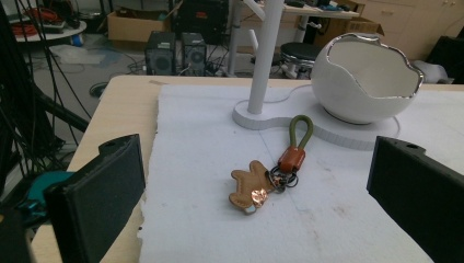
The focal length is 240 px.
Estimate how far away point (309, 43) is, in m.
2.629
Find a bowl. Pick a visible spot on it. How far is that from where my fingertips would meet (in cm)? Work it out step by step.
Where the fingertips would meet: pixel (253, 144), depth ≈ 11.2 cm
Bowl: pixel (366, 80), depth ≈ 36.9 cm
Forward = object depth - fingertip depth = 36.9 - 11.2 = 25.7 cm
Right of the fingertips ≈ 20.1 cm
Down from the fingertips ≈ -8.5 cm
Straight-line distance = √(forward² + right² + down²) = √(25.7² + 20.1² + (-8.5)²) = 33.7 cm
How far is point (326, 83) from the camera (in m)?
0.309
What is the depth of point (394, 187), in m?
0.083
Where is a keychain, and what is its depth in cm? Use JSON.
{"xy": [258, 182], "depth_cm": 22.4}
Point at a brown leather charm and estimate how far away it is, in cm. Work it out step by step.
Position in the image: (292, 158)
Edge pixels: (281, 156), (301, 164)
Apparent span = √((301 - 281)² + (164 - 156)²) = 22 px
True span ≈ 2.3 cm
Depth = focal length × true span / apparent span = 240 × 2.3 / 22 = 25.1 cm
